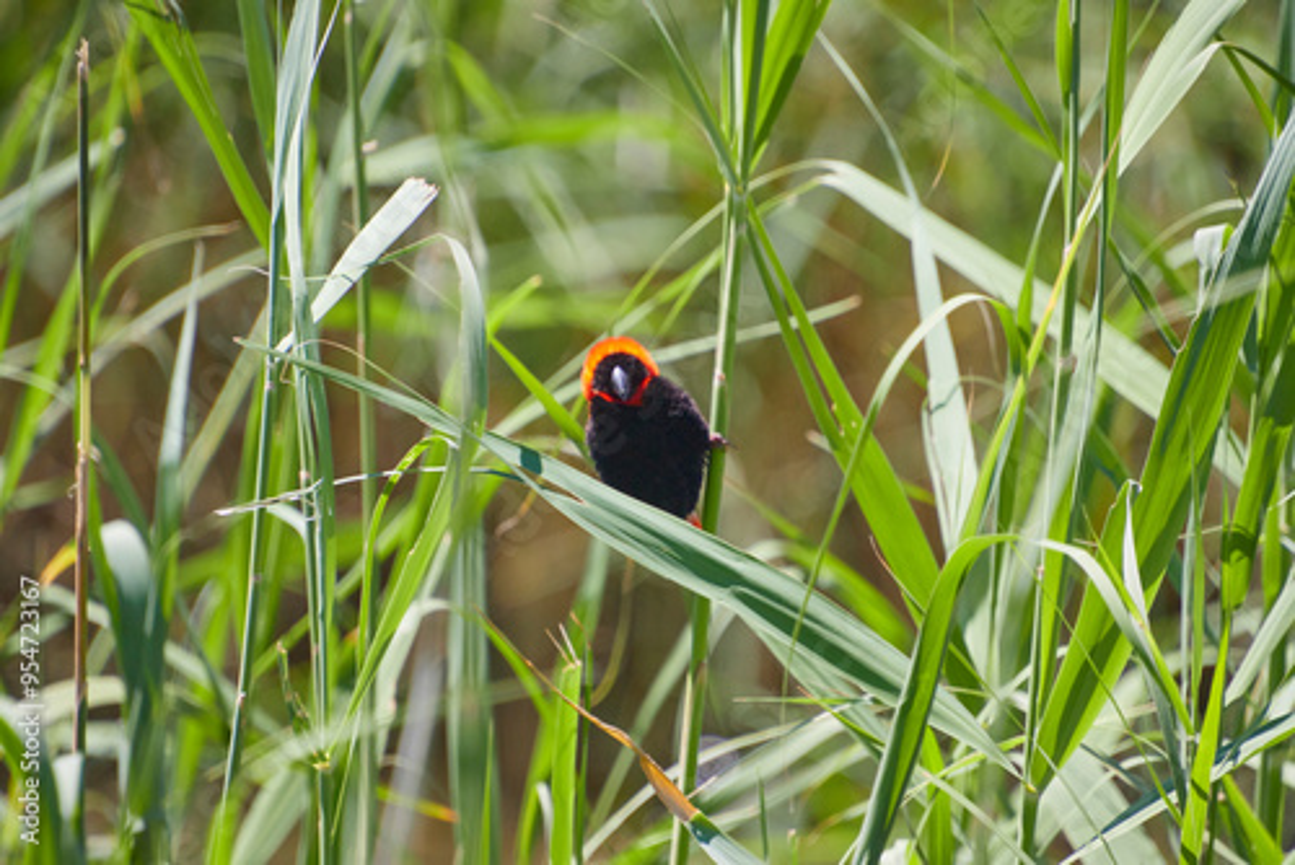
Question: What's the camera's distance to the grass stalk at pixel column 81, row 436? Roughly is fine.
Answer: Along the camera's viewing axis, the grass stalk at pixel column 81, row 436 is 81 centimetres out.

